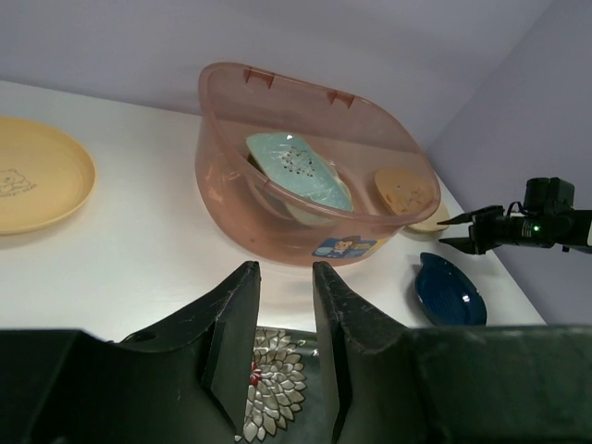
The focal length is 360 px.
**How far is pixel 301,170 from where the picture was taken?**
roughly 0.655 m

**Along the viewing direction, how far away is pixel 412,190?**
roughly 0.653 m

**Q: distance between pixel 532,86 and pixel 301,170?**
roughly 0.593 m

